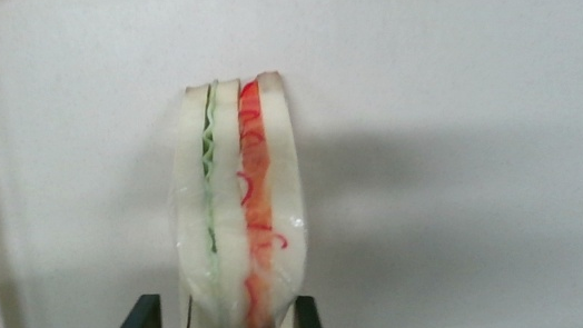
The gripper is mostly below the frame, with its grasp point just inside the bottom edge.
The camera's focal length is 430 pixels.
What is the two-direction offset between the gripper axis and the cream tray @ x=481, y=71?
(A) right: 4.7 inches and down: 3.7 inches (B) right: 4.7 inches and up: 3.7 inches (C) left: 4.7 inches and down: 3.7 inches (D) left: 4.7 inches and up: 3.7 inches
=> (B) right: 4.7 inches and up: 3.7 inches
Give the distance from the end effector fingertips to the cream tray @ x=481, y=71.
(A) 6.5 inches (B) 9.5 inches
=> (A) 6.5 inches
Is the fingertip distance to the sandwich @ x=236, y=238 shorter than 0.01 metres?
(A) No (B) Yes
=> (A) No
